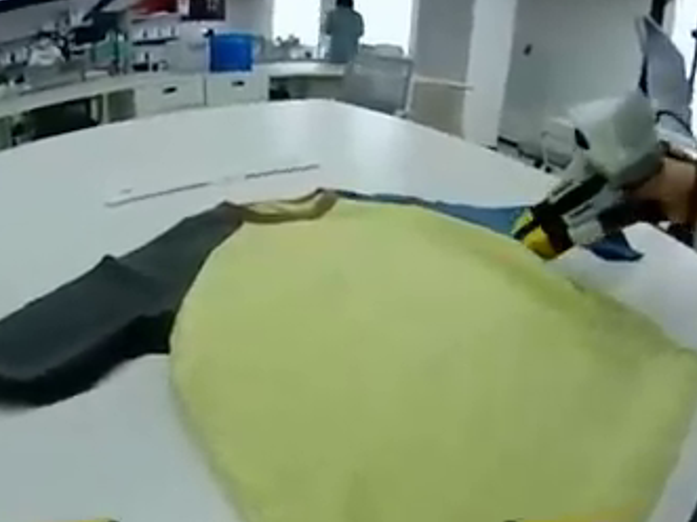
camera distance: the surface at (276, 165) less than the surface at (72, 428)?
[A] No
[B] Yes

[A] No

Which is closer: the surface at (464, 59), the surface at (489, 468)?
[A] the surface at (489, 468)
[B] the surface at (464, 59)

[A] the surface at (489, 468)

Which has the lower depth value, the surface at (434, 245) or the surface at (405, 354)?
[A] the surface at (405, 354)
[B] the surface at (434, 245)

[A] the surface at (405, 354)

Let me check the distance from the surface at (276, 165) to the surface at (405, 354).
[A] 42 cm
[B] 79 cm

[A] 42 cm

